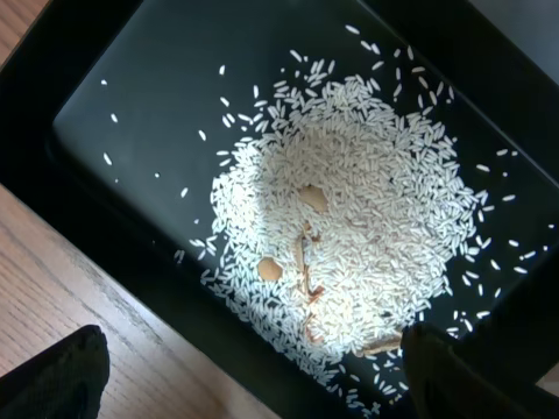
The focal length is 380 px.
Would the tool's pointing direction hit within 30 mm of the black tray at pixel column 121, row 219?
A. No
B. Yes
A. No
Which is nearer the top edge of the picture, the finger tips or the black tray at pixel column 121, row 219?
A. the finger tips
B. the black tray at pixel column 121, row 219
B. the black tray at pixel column 121, row 219
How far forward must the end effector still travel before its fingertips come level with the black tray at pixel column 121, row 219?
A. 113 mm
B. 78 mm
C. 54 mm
A. 113 mm
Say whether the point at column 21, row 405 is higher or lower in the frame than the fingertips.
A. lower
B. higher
A. lower
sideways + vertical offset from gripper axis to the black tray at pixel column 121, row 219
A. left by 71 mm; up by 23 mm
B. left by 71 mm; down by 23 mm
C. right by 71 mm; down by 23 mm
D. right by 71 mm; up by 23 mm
B. left by 71 mm; down by 23 mm
